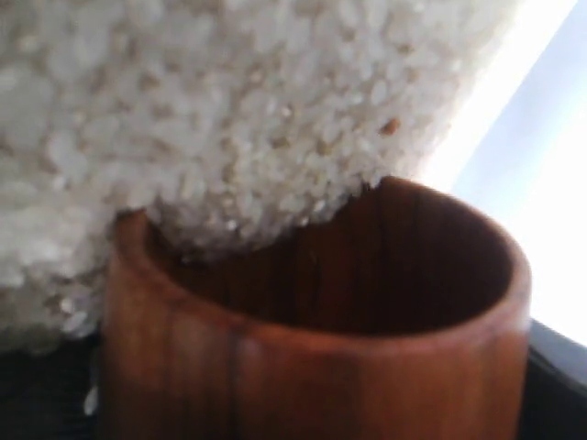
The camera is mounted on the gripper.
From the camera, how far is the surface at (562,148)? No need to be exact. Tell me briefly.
From where the picture was taken, the surface at (562,148) is about 32 centimetres away.
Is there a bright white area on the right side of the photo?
Yes, there is.
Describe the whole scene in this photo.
A close-up shows an open, round, reddish-brown wooden container with a mass of pale, rice-like grains above it and overlapping the back of its rim. The upper right is bright and washed out, while the lower corners are dark. The image is somewhat blurry.
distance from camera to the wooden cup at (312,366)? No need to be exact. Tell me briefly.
From where the picture was taken, the wooden cup at (312,366) is about 6 centimetres away.
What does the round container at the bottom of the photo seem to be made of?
Reddish-brown wood
